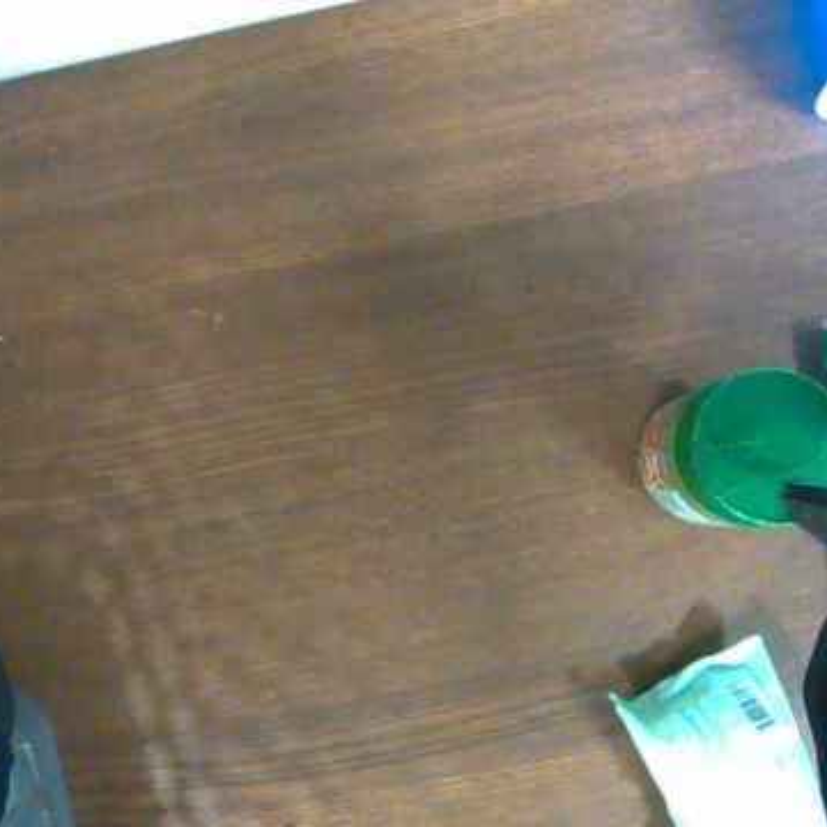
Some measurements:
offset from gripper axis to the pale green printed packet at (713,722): right: 0.149 m, then down: 0.204 m
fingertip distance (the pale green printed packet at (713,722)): 0.305 m
